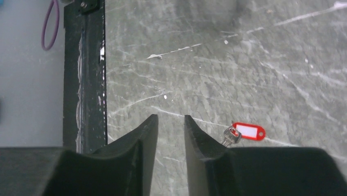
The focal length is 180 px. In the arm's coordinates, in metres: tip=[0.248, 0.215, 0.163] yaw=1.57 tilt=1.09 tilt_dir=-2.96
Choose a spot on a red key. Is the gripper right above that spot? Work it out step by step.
Red key: at (247, 132)
Spot straight below the gripper: (204, 125)
Gap right in the image ~ 0.065 m
Gap up in the image ~ -0.011 m
Image right, in the arm's axes = (cos(yaw), sin(yaw)) = (cos(1.57), sin(1.57)) = (0.001, 1.000)
Image up, in the arm's axes = (-sin(yaw), cos(yaw)) = (-1.000, 0.001)
Move = gap right * image right + gap up * image up = 0.065 * (0.001, 1.000) + (-0.011) * (-1.000, 0.001) = (0.011, 0.065) m
Goal = tip + move = (0.248, 0.215) + (0.011, 0.065) = (0.259, 0.280) m
Length of the move = sqrt(0.011**2 + 0.065**2) = 0.066 m
Lined up (within 0.02 m)? 0.066 >= 0.02, so no
